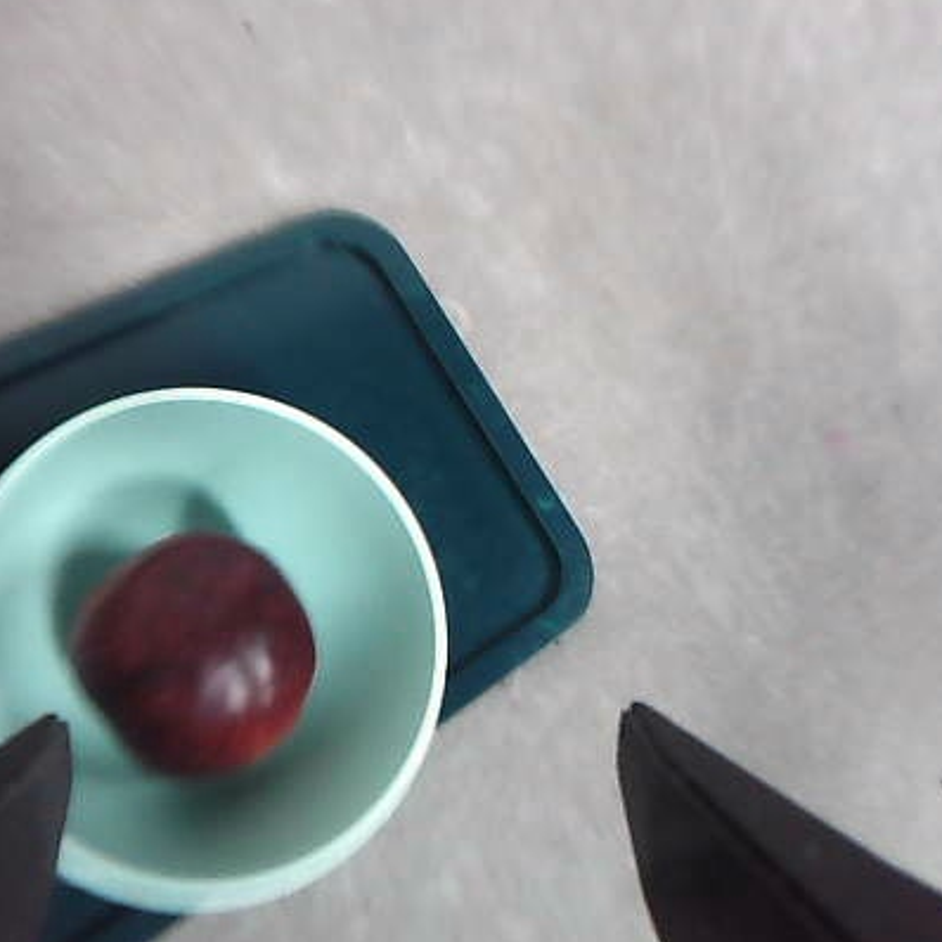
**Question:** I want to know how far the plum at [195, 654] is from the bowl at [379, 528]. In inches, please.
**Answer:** 2.5 inches

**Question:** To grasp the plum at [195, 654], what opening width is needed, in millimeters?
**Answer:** 54 millimeters

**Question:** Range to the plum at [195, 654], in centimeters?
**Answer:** 25.9 centimeters

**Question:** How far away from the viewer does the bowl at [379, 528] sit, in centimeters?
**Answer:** 29.3 centimeters

